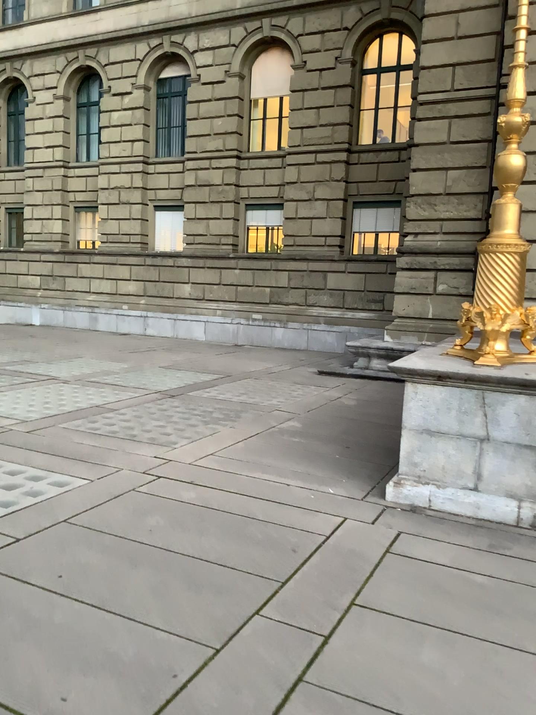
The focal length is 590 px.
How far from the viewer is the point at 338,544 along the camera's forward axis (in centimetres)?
396

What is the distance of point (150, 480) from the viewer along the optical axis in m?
4.92

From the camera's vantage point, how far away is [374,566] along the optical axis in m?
3.67

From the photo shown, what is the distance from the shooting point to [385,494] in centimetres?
486

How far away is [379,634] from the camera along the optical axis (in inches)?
116

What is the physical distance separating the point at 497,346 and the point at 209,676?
3.33 meters

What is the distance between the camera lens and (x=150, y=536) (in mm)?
3904

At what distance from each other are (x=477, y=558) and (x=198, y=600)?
187cm

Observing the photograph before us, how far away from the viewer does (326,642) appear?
285 cm

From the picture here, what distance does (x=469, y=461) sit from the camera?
4.65m

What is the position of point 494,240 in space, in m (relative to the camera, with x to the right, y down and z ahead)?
(1.85, -0.89, 4.82)

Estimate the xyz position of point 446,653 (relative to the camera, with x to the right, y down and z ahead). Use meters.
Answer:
(0.85, 1.44, 2.81)

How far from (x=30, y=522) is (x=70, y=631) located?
1.41 meters

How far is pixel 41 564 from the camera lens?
346cm

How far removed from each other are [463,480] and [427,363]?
3.17 ft

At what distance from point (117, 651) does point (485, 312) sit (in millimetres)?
3646

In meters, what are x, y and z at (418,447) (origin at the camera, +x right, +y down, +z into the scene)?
(1.24, 0.79, 4.83)
